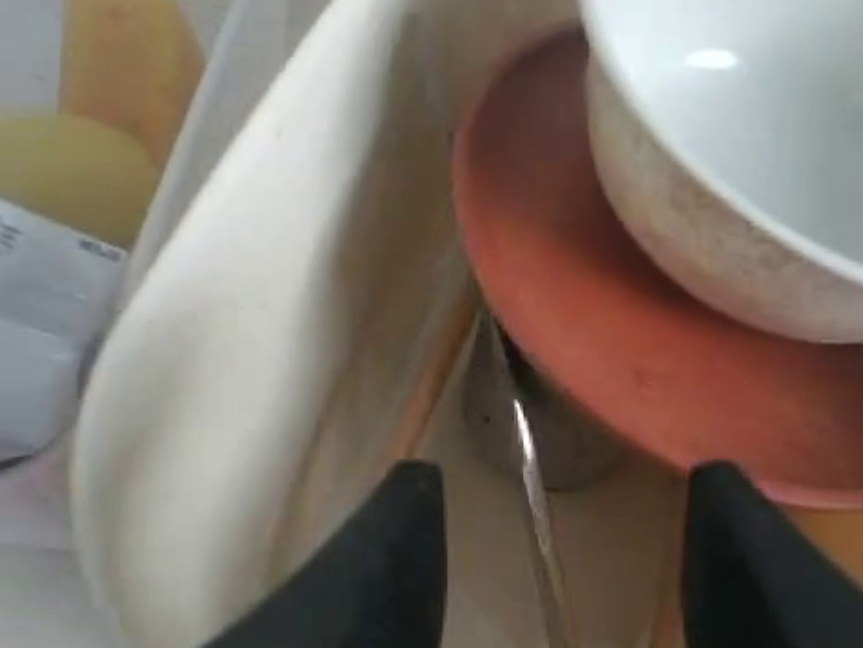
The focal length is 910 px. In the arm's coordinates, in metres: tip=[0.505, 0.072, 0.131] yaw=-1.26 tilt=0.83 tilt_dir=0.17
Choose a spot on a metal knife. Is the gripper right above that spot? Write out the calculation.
Metal knife: at (537, 554)
Spot straight below the gripper: (463, 640)
Offset right in the picture ≈ 0.020 m
Offset up in the picture ≈ 0.024 m
Picture right, in the arm's axes = (cos(yaw), sin(yaw)) = (cos(-1.26), sin(-1.26)) = (0.306, -0.952)
Picture up, in the arm's axes = (-sin(yaw), cos(yaw)) = (0.952, 0.306)
Move = offset right · picture right + offset up · picture up = 0.020 · (0.306, -0.952) + 0.024 · (0.952, 0.306) = (0.029, -0.012) m
Target = tip + move = (0.505, 0.072) + (0.029, -0.012) = (0.534, 0.060) m
Distance to move = √(0.029² + (-0.012)²) = 0.031 m
Lined up (within 0.02 m)? 0.031 ≥ 0.02, so no
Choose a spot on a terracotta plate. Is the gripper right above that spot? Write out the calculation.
Terracotta plate: at (713, 366)
Spot straight below the gripper: (463, 640)
Offset right in the picture ≈ 0.037 m
Offset up in the picture ≈ 0.042 m
Picture right, in the arm's axes = (cos(yaw), sin(yaw)) = (cos(-1.26), sin(-1.26)) = (0.306, -0.952)
Picture up, in the arm's axes = (-sin(yaw), cos(yaw)) = (0.952, 0.306)
Move = offset right · picture right + offset up · picture up = 0.037 · (0.306, -0.952) + 0.042 · (0.952, 0.306) = (0.051, -0.022) m
Target = tip + move = (0.505, 0.072) + (0.051, -0.022) = (0.556, 0.050) m
Distance to move = √(0.051² + (-0.022)²) = 0.056 m
Lined up (within 0.02 m)? 0.056 ≥ 0.02, so no
